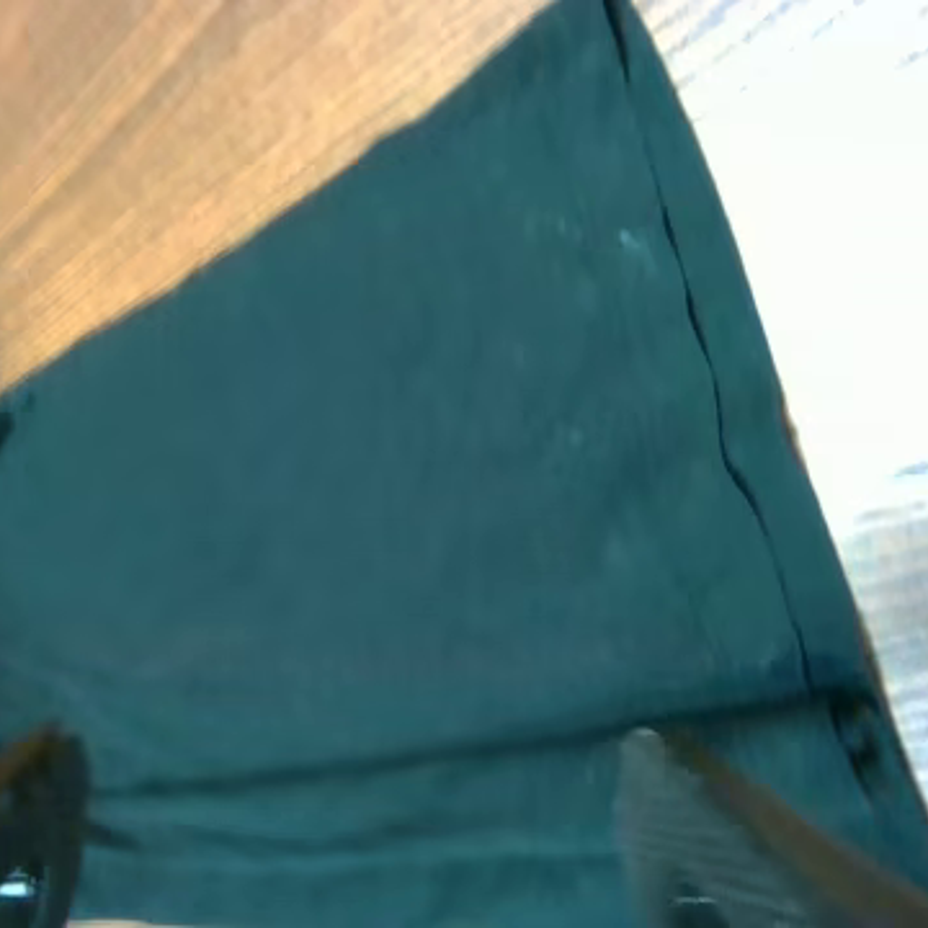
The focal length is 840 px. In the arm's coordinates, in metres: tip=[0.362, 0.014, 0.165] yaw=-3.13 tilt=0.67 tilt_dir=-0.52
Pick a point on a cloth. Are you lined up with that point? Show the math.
Cloth: at (372, 537)
Where the gripper would land, going straight down: (701, 532)
Gap right in the picture ≈ -0.113 m
Gap up in the picture ≈ -0.015 m
Picture right, in the arm's axes = (cos(yaw), sin(yaw)) = (cos(-3.13), sin(-3.13)) = (-1.000, -0.012)
Picture up, in the arm's axes = (-sin(yaw), cos(yaw)) = (0.012, -1.000)
Move = gap right × picture right + gap up × picture up = -0.113 × (-1.000, -0.012) + (-0.015) × (0.012, -1.000) = (0.113, 0.016) m
Target = tip + move = (0.362, 0.014) + (0.113, 0.016) = (0.475, 0.030) m
Length of the move = √(0.113² + 0.016²) = 0.114 m
Lined up (within 0.02 m)? 0.114 ≥ 0.02, so no
